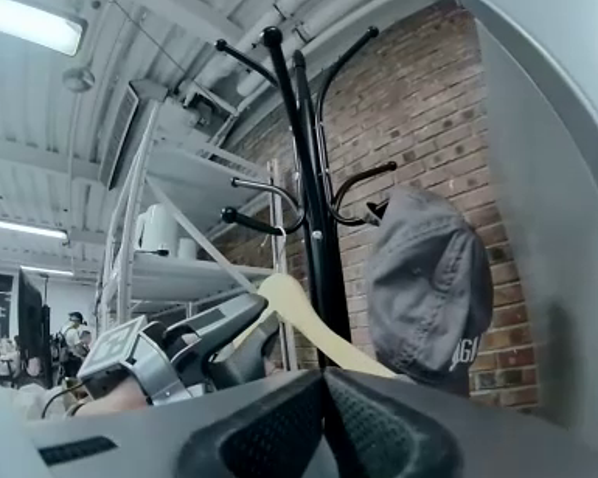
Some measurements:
lens-to-surface at (398, 221) distance: 21 cm
the surface at (135, 117) observed depth: 142 cm
depth of the surface at (263, 134): 150 cm
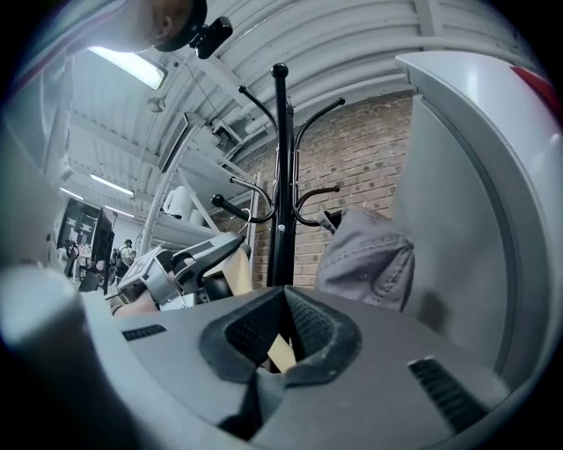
lens-to-surface at (250, 156) distance: 146 cm
the surface at (388, 175) observed depth: 59 cm
depth of the surface at (320, 196): 80 cm
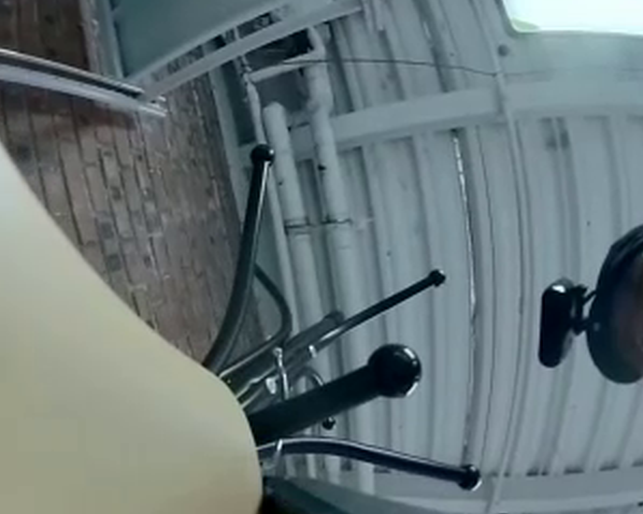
lens-to-surface at (250, 244) distance: 25 cm
the surface at (504, 465) observed depth: 144 cm
depth of the surface at (461, 401): 169 cm
